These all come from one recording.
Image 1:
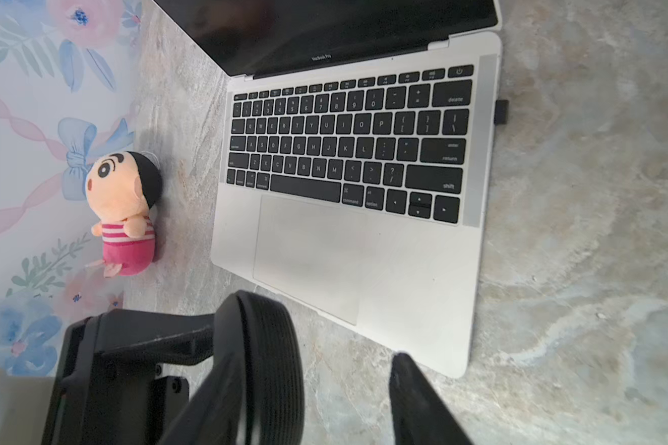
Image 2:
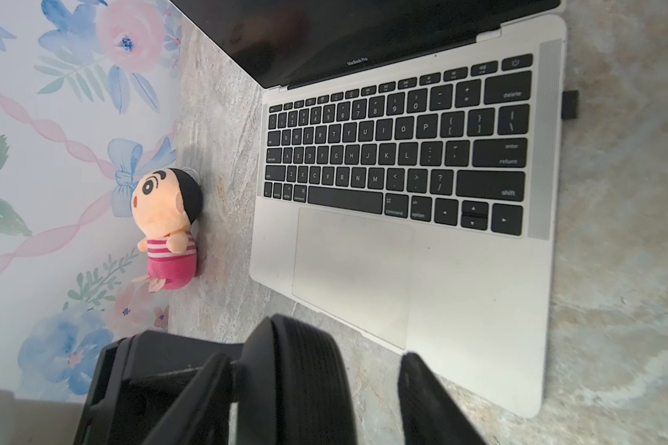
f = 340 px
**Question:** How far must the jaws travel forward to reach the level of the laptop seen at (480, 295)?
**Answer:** 10.3 cm

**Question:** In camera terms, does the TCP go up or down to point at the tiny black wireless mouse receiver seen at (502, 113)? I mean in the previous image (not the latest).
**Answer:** Up

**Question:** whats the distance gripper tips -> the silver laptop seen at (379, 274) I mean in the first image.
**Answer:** 18.5 cm

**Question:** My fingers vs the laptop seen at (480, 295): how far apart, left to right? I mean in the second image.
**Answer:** 10.3 cm right

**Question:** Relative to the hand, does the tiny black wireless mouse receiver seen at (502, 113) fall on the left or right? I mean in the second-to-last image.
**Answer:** Right

